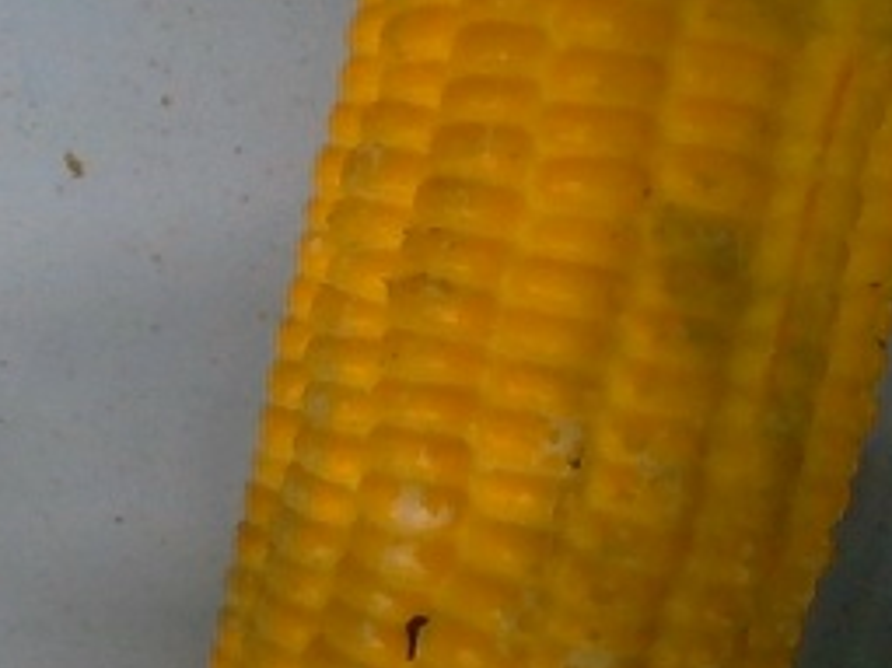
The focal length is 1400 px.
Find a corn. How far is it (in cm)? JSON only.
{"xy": [659, 54], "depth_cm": 9.5}
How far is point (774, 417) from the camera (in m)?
0.097
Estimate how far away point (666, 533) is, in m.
0.096
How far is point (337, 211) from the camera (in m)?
0.109
